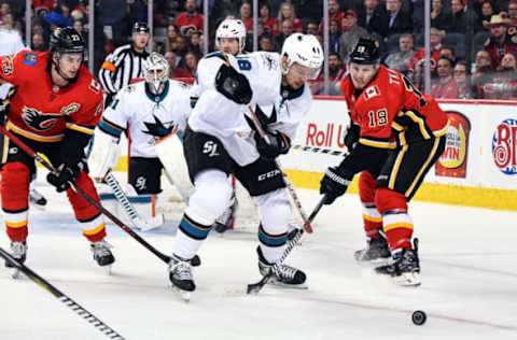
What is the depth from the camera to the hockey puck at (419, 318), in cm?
663.8
